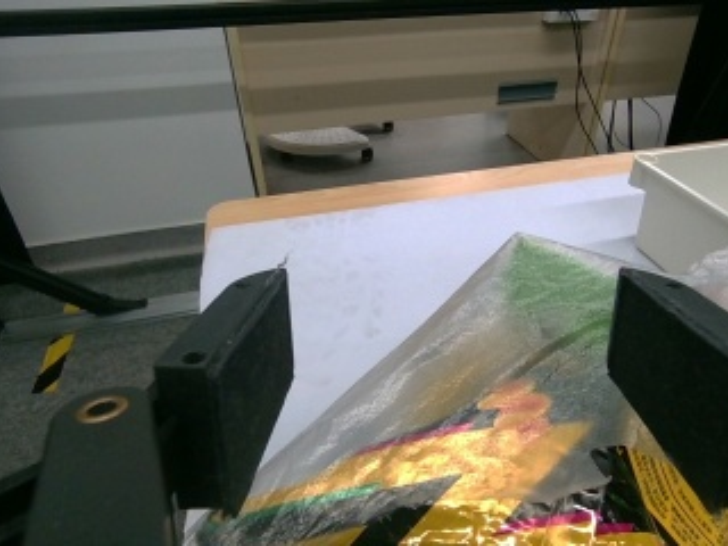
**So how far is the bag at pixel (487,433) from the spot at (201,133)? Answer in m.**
1.42 m

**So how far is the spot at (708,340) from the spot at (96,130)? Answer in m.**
1.53 m

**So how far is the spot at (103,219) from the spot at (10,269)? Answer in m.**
0.33 m

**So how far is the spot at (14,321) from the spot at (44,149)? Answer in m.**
0.45 m

